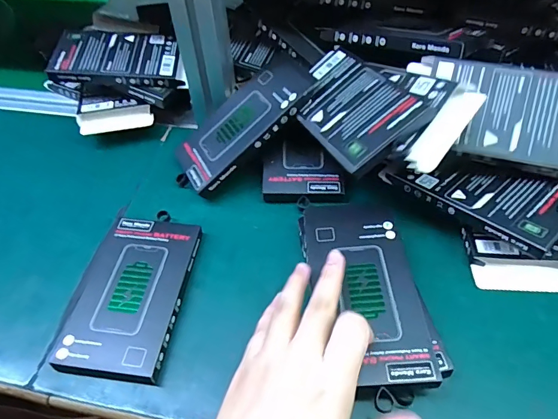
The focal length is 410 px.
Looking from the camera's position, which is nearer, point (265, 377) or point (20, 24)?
point (265, 377)

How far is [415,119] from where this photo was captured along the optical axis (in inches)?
12.47

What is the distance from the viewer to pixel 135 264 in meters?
0.342

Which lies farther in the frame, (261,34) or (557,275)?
(261,34)

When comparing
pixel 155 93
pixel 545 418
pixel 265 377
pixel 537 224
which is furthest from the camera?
pixel 155 93

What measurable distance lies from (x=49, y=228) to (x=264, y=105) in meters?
0.234

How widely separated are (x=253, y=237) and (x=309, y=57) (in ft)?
0.664

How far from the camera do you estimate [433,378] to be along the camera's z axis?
0.873 ft

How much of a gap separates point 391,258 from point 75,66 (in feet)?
1.213

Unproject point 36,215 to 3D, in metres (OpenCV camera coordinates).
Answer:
(-0.232, 0.006, 0.394)

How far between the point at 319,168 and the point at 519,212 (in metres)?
0.173

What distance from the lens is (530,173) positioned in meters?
0.345

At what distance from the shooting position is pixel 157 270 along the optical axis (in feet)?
1.106

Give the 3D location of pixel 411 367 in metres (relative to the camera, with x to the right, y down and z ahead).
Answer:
(0.087, 0.104, 0.271)

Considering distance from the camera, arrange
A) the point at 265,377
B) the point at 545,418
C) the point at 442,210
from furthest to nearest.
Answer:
1. the point at 442,210
2. the point at 545,418
3. the point at 265,377

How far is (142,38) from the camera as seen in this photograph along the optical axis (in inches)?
18.33

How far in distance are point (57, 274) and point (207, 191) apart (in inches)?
5.81

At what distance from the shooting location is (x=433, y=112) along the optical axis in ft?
1.043

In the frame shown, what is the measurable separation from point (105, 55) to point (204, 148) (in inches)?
6.24

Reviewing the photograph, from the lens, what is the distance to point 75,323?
1.034 ft

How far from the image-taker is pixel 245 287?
0.337 m

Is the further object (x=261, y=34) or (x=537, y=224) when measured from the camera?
(x=261, y=34)

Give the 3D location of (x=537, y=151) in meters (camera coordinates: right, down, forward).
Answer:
(0.205, -0.046, 0.326)
